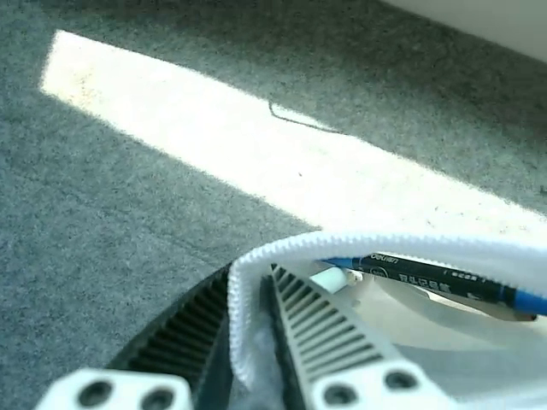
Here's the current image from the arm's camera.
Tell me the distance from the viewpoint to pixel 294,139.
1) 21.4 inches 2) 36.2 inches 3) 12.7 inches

3

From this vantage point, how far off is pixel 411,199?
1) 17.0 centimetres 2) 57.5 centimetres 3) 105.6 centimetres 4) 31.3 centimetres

4

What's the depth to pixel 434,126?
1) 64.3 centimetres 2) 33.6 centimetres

2

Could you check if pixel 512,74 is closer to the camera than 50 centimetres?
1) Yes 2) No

1

